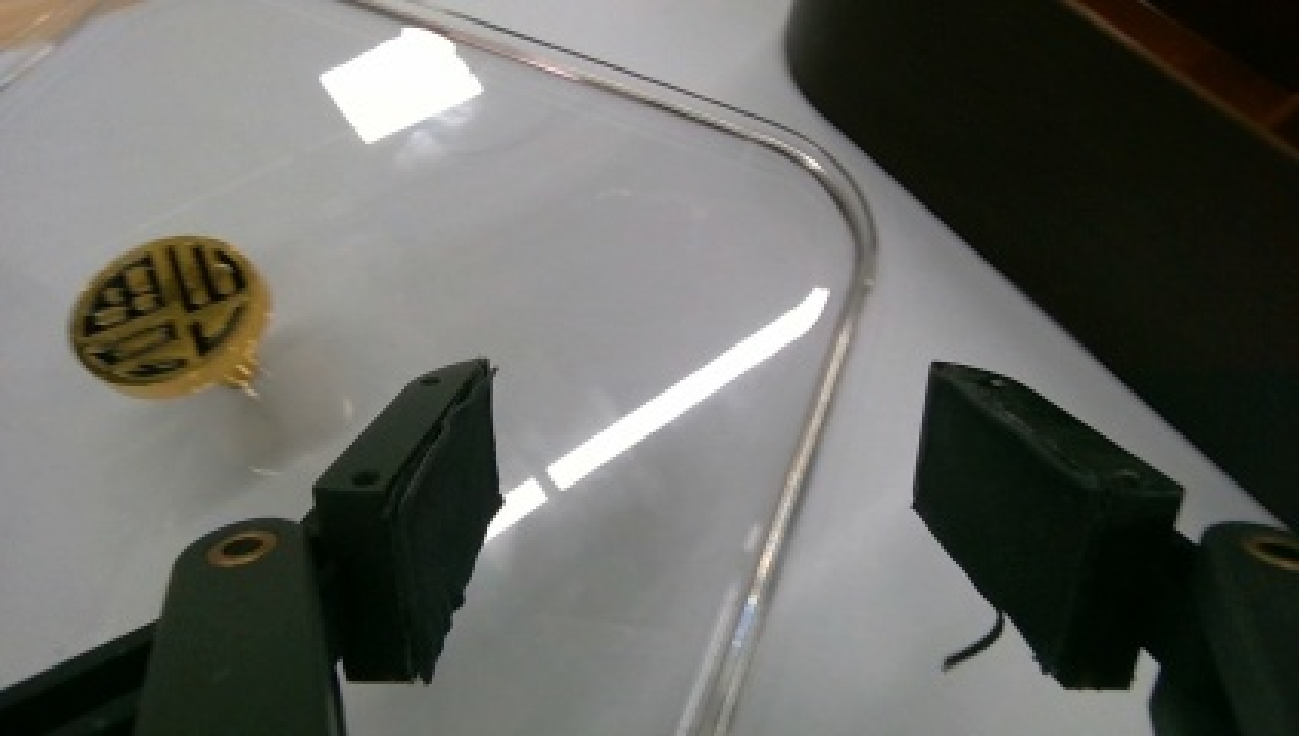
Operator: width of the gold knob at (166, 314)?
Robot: I'd put it at 3.4 centimetres.
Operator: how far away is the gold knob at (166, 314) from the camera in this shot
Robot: It's roughly 12.2 centimetres from the lens.
